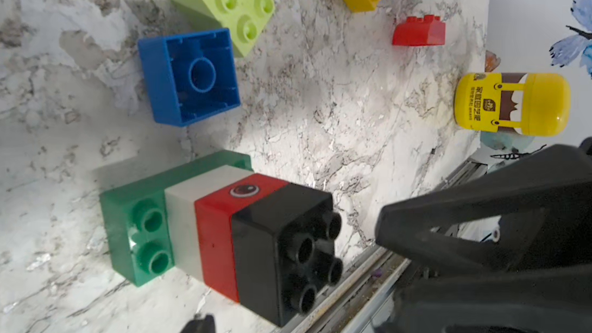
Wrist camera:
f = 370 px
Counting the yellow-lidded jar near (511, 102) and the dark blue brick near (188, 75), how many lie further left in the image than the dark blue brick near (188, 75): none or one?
none
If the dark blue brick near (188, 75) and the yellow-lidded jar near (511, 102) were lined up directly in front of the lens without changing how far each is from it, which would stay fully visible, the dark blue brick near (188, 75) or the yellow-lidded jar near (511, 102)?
the dark blue brick
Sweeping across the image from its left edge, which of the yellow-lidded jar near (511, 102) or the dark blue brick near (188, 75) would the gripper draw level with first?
the dark blue brick
